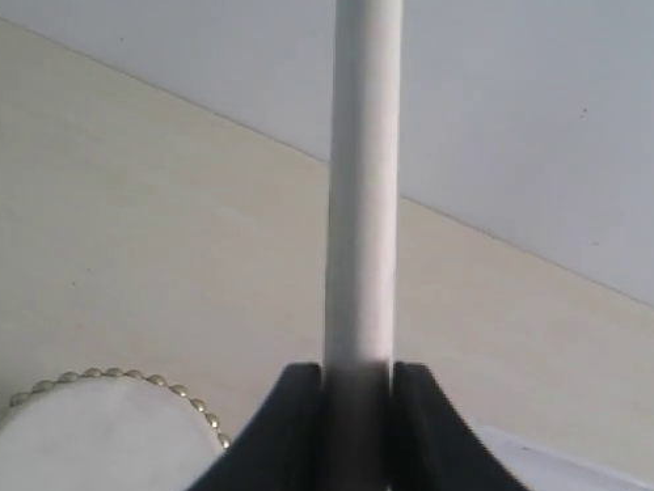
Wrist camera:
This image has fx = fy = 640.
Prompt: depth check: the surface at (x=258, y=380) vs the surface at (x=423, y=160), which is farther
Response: the surface at (x=423, y=160)

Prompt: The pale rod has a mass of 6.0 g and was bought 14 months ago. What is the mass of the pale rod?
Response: The pale rod has a mass of 6.0 g.

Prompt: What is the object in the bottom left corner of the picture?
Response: A round white-topped object edged with metallic studs

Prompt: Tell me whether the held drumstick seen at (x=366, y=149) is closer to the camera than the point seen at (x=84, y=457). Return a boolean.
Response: true

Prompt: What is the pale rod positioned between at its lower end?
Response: Two black gripper fingers

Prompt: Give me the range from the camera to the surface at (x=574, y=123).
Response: approx. 549 mm

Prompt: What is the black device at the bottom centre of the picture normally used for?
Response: It is used to grip and hold objects.

